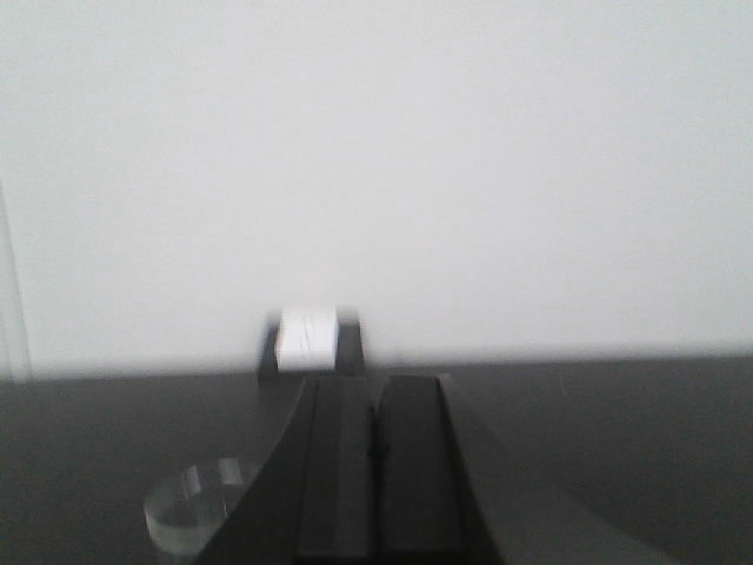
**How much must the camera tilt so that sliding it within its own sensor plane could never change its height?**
79°

